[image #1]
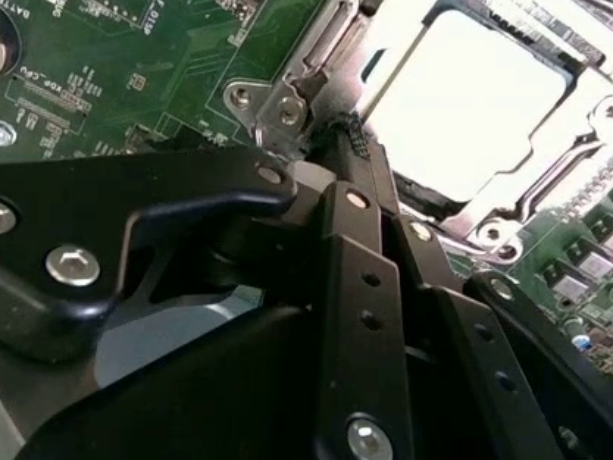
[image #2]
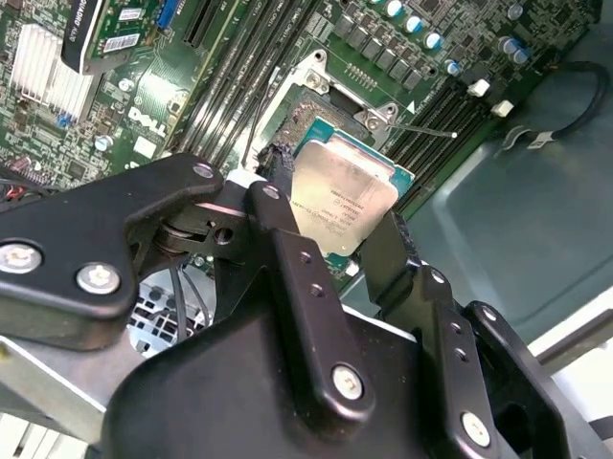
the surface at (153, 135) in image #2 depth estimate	25.8 centimetres
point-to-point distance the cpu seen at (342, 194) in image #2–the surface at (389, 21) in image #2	12.9 centimetres
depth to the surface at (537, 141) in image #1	15.3 centimetres
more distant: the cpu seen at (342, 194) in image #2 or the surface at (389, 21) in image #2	the surface at (389, 21) in image #2
